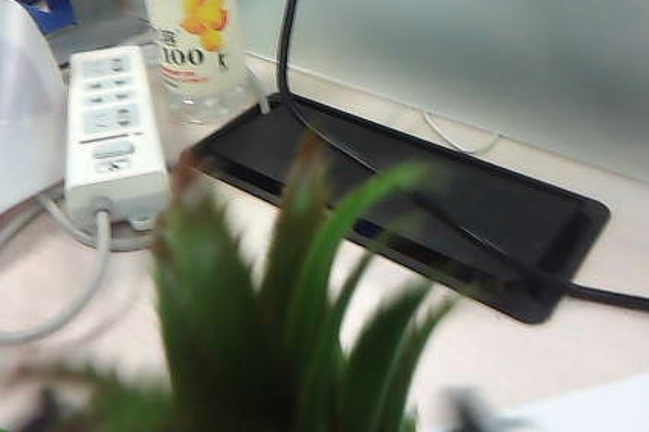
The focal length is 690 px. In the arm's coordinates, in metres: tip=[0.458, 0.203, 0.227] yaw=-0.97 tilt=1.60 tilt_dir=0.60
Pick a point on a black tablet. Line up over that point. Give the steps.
Black tablet: pixel (442, 199)
Spot straight below the gripper: below the picture
Gap right in the picture ≈ 0.070 m
Gap up in the picture ≈ 0.289 m
Picture right, in the arm's axes = (cos(yaw), sin(yaw)) = (cos(-0.97), sin(-0.97)) = (0.565, -0.825)
Picture up, in the arm's axes = (-sin(yaw), cos(yaw)) = (0.825, 0.565)
Move = gap right * picture right + gap up * picture up = 0.070 * (0.565, -0.825) + 0.289 * (0.825, 0.565) = (0.278, 0.106) m
Target = tip + move = (0.458, 0.203) + (0.278, 0.106) = (0.736, 0.309) m
Length of the move = sqrt(0.278^2 + 0.106^2) = 0.298 m
Lined up already (within 0.02 m)? 0.298 >= 0.02, so no
